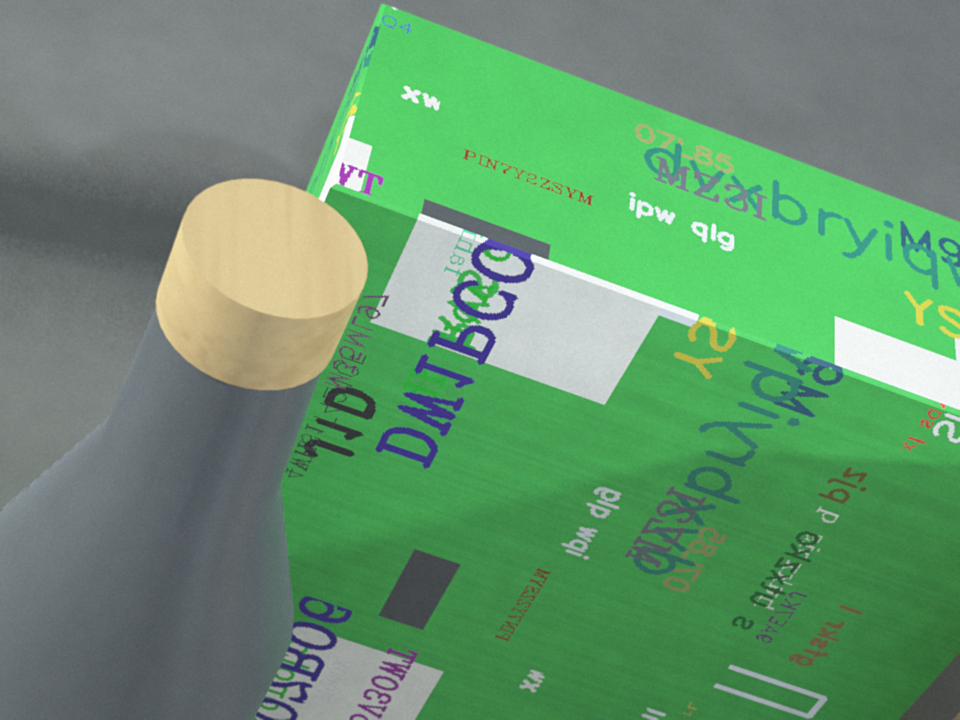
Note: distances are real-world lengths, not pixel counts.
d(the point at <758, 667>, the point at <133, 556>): 164 millimeters.
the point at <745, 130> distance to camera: 797 millimeters.
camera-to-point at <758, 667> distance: 453 millimeters.
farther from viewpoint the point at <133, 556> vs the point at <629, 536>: The point at <629, 536>.
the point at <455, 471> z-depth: 421 millimeters.
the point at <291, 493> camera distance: 432 millimeters.
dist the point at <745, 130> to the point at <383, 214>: 443 millimeters.
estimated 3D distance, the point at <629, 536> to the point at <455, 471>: 40 millimeters.
